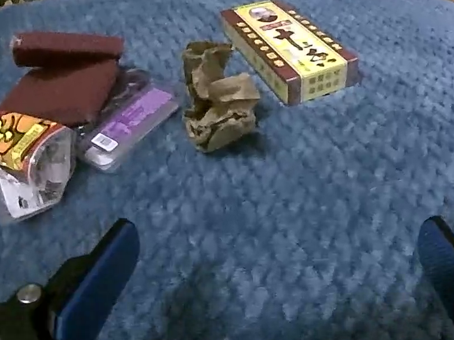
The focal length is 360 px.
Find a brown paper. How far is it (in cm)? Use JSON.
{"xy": [218, 116], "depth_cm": 19.9}
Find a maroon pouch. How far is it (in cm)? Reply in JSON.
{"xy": [32, 48], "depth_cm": 19.5}
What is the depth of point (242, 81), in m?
0.205
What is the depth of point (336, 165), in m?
0.192
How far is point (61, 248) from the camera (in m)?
0.145
